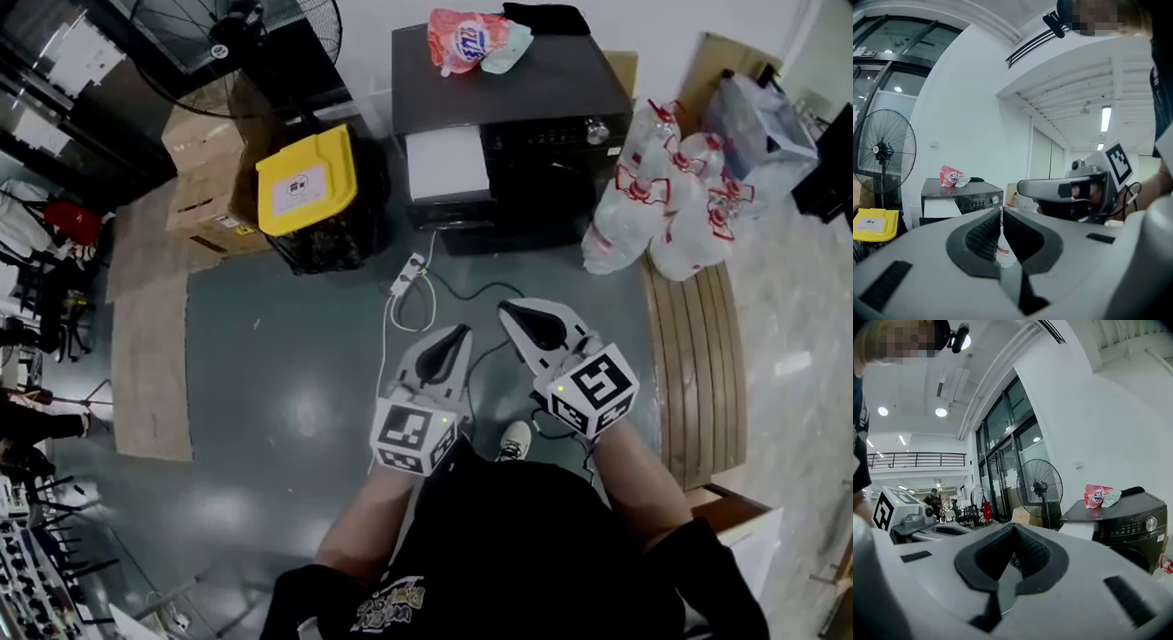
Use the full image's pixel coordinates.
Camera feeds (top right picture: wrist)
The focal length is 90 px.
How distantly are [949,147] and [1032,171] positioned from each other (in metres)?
2.20

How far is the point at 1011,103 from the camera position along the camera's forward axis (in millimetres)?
1935

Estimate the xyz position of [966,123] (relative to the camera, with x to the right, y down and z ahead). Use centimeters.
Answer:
(-67.9, -55.9, 125.5)

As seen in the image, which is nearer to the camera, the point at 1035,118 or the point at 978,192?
the point at 978,192

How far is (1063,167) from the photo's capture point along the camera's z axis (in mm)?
4668

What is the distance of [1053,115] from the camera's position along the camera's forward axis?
2594mm

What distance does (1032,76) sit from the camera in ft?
3.92

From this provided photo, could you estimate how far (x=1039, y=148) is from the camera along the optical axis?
2.98 m

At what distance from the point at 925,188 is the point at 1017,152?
179.9cm

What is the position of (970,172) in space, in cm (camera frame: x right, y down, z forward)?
(-63.6, 18.7, 132.6)

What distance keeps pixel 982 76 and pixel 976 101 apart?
60.1 centimetres

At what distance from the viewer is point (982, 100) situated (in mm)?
1418

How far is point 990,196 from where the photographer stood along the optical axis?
2.203 ft

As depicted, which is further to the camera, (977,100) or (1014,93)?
(1014,93)

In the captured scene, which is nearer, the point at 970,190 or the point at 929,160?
the point at 970,190

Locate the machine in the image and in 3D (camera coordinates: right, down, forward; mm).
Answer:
(968, 199), at (-285, 261, 539)

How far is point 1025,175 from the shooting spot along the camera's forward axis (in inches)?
90.52

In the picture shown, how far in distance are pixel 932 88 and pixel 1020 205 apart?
242.5cm
